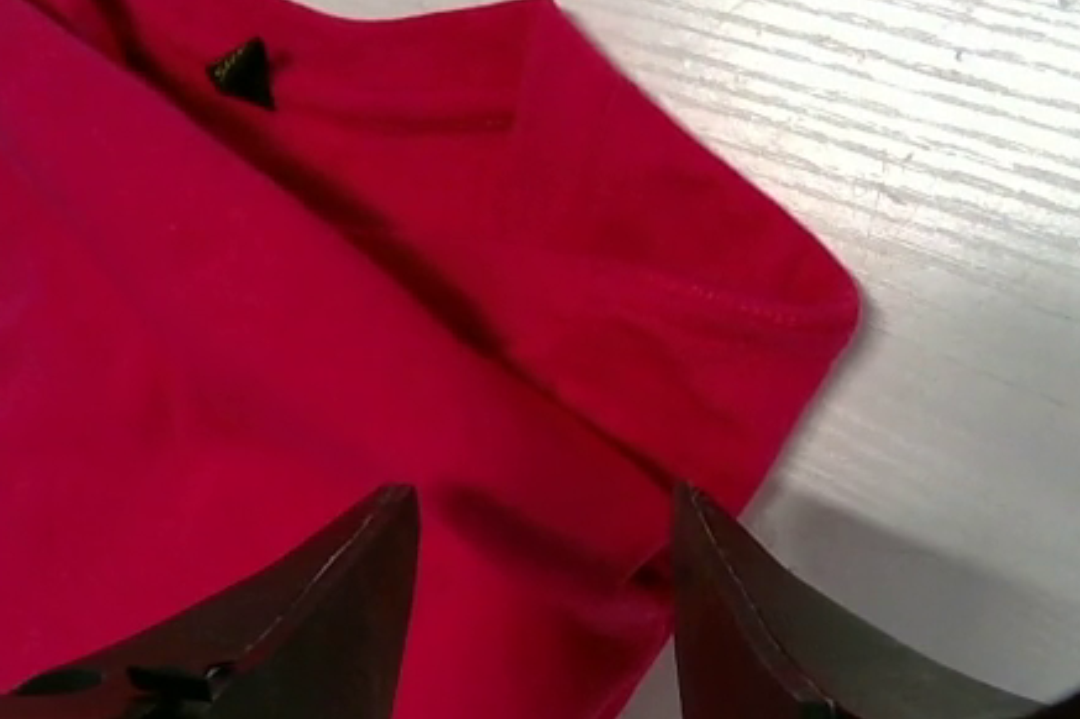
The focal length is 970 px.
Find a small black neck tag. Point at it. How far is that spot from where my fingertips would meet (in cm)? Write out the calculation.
Where the fingertips would meet: at (540, 510), depth ≈ 14.9 cm
Small black neck tag: at (243, 72), depth ≈ 21.7 cm
Forward = object depth − fingertip depth = 21.7 − 14.9 = 6.8 cm
Right of the fingertips ≈ -7.0 cm
Down from the fingertips ≈ -9.1 cm
Straight-line distance = √(forward² + right² + down²) = √(6.8² + (-7.0)² + (-9.1)²) = 13.3 cm
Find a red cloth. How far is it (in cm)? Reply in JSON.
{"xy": [194, 315], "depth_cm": 18.8}
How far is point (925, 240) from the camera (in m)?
0.169
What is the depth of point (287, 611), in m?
0.092
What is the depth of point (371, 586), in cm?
11.6
